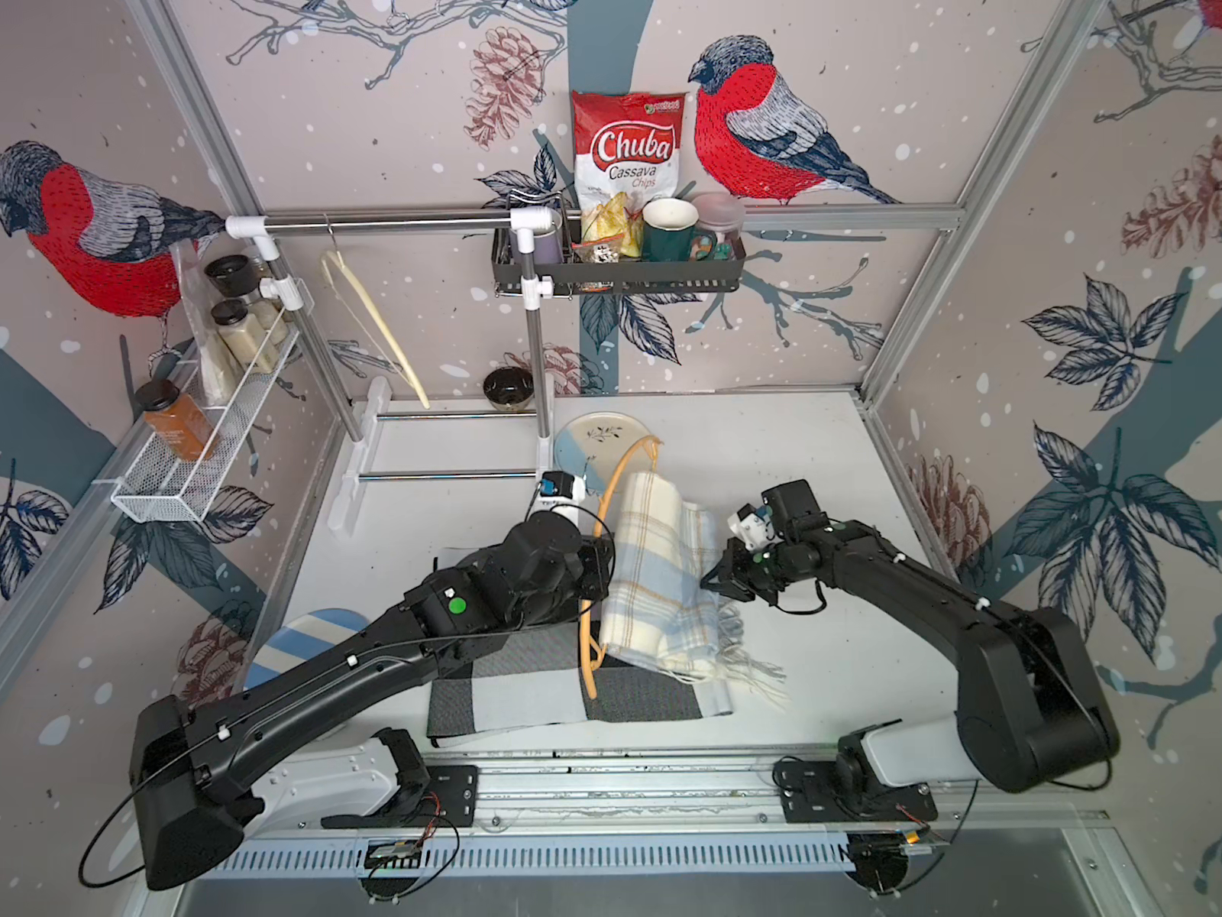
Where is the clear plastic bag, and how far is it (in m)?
(222, 383), 0.724 m
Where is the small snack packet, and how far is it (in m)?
(598, 250), 0.859 m
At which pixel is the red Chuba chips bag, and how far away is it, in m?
(627, 147), 0.798 m
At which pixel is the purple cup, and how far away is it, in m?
(549, 247), 0.833 m
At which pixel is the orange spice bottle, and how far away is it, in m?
(181, 421), 0.680 m
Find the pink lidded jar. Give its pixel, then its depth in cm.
(722, 214), 85.8 cm
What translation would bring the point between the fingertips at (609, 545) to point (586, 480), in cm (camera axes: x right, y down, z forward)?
-3.2, -8.9, -6.3
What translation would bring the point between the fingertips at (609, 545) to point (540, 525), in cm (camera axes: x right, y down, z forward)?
-7.7, -5.6, -19.2
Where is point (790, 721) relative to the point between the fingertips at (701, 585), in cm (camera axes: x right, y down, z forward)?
11.9, 18.5, -5.4
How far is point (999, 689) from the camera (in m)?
0.433
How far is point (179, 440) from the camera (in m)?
0.688
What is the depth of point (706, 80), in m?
0.826
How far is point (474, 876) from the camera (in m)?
0.698
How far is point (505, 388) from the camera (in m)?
1.207
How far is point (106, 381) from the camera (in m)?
0.689
